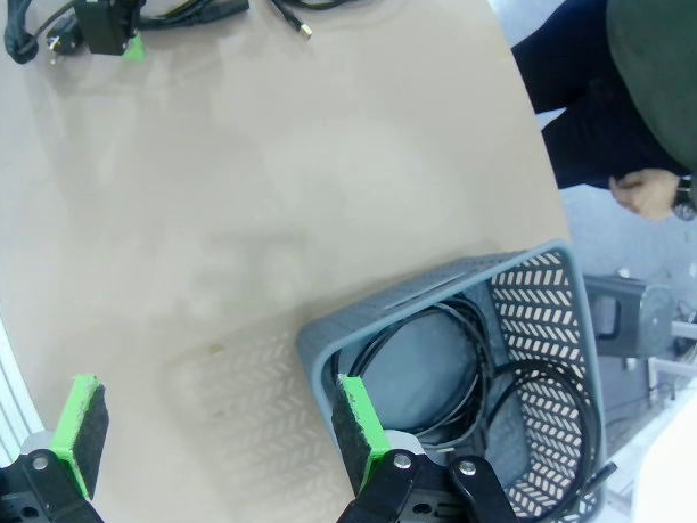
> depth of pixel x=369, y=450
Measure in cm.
Approx. 9.1 centimetres.
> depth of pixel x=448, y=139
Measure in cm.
Approx. 37.8 centimetres.
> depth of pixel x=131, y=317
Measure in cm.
Approx. 32.2 centimetres.
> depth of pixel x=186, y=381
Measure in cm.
Approx. 33.1 centimetres.
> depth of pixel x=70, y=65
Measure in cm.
Approx. 30.4 centimetres.
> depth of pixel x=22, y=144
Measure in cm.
Approx. 29.6 centimetres.
